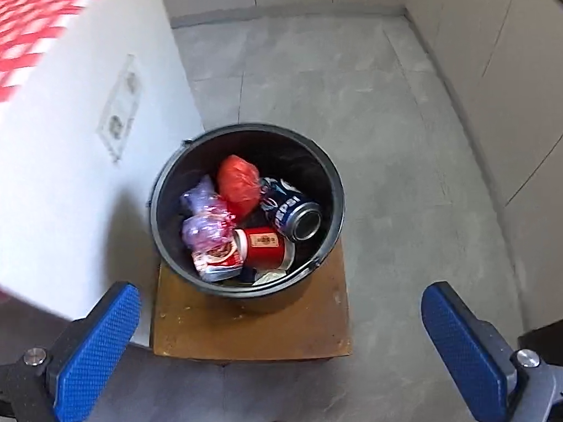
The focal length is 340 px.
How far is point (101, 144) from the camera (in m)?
0.453
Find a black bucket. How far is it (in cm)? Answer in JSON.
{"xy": [166, 187], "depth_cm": 43.3}
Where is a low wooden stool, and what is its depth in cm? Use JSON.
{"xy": [243, 325], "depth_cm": 55.7}
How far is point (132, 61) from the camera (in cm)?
54.5
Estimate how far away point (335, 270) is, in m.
0.600
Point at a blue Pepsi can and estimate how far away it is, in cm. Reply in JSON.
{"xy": [293, 209], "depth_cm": 44.9}
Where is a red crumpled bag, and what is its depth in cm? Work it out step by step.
Location: (239, 182)
Edges: (223, 160), (255, 208)
Size in the image = √((255 − 223)² + (208 − 160)²) = 58 px
True size ≈ 8.2 cm
Depth = focal length × true size / size in the image = 340 × 8.2 / 58 = 48.1 cm
